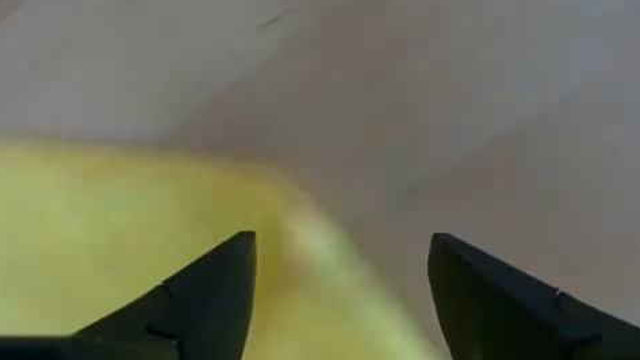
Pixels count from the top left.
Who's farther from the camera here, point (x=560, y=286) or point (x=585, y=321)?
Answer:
Point (x=560, y=286), by depth.
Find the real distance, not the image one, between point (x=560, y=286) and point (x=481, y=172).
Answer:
Around 4.7 centimeters, point to point.
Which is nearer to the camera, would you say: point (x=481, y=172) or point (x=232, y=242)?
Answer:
point (x=232, y=242)
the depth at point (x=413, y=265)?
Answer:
It's about 13.3 centimeters away.
